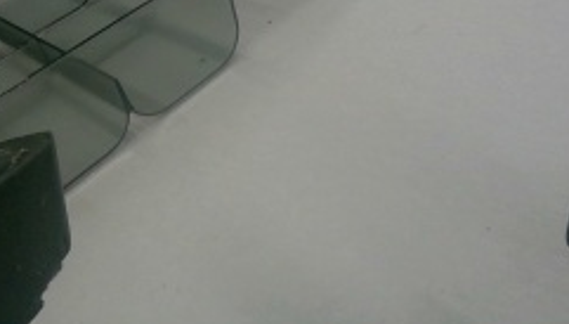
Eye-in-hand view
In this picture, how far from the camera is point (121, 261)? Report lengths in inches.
The depth is 6.2 inches.
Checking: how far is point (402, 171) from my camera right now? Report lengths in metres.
Depth: 0.164 metres.
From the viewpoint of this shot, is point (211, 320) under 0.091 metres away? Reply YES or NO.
NO
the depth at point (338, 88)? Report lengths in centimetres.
19.7 centimetres from the camera.
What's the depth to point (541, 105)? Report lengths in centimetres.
Roughly 17.4 centimetres.
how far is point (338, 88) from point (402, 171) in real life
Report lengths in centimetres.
My estimate is 4.9 centimetres.
